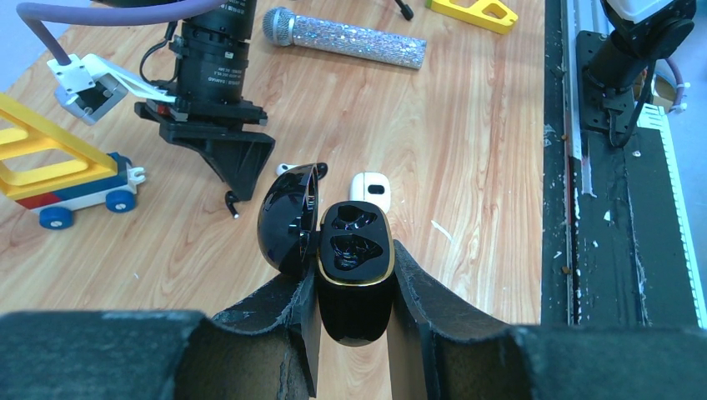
Q: Locate the black charging case with one point. (Use "none" if it's out of view.)
A: (356, 287)
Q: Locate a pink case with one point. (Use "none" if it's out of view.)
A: none
